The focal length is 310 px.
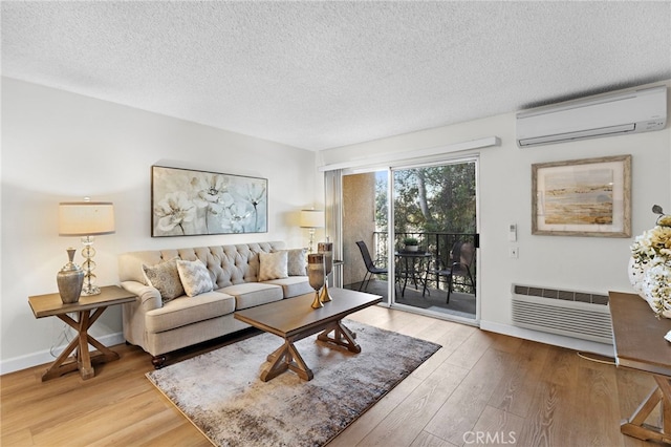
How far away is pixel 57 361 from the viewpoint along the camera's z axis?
2.51 m

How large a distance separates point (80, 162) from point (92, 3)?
5.88 feet

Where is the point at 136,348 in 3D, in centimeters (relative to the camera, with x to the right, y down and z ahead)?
(-195, 123, 304)

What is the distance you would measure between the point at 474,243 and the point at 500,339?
1.08 m

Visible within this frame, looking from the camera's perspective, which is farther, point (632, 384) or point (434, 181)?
point (434, 181)

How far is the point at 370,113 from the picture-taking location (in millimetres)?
3463

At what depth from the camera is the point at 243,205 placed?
4266 millimetres

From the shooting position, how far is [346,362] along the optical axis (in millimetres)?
2689

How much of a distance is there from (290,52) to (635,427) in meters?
3.17

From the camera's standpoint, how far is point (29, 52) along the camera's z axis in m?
2.19

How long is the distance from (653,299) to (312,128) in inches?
138

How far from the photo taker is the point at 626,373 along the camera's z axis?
252 centimetres

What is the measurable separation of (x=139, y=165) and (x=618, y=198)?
4.70 metres

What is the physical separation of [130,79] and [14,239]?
1678 mm

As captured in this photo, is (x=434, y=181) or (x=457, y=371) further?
(x=434, y=181)

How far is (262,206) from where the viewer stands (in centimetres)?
452

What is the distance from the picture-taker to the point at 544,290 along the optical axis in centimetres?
316

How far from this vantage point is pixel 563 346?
306 centimetres

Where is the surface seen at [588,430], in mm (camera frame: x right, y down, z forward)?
(1496, 1223, 1831)

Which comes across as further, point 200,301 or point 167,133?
point 167,133

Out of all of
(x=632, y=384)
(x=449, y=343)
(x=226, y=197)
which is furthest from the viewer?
(x=226, y=197)

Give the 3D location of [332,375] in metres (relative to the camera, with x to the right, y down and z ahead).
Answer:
(-0.02, 1.21, 2.48)

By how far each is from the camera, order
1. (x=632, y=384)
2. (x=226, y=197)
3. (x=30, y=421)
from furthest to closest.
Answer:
(x=226, y=197) → (x=632, y=384) → (x=30, y=421)
